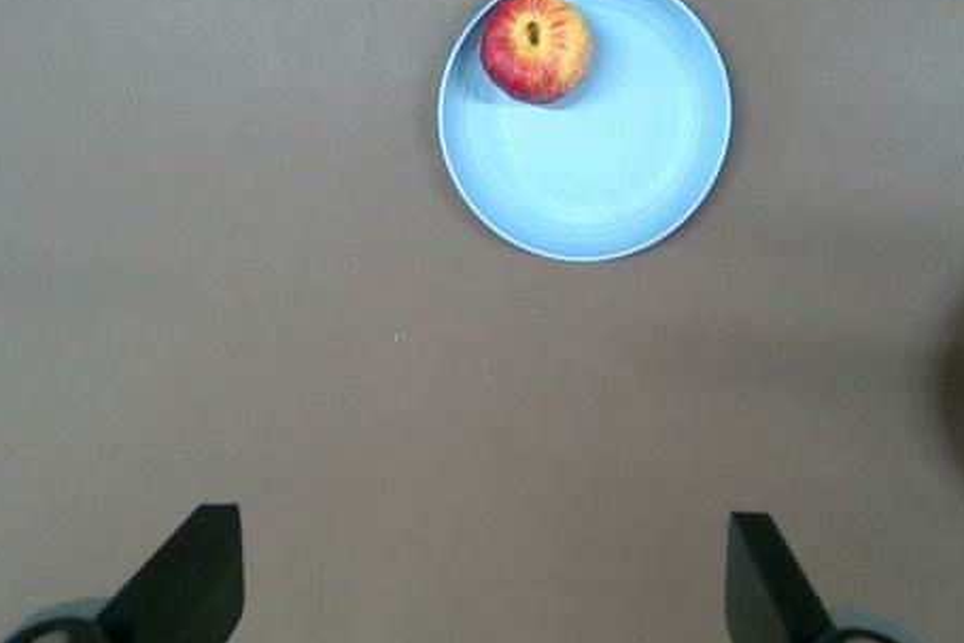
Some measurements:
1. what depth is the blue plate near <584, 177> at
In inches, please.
23.1
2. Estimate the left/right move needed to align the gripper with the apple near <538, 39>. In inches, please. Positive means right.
0.4
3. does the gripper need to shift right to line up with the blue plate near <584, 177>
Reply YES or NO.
YES
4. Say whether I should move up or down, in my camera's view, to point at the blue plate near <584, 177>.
up
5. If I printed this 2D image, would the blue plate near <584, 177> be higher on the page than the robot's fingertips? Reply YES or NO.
YES
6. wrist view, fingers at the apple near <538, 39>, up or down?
up
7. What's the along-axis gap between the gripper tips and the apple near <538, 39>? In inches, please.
14.5
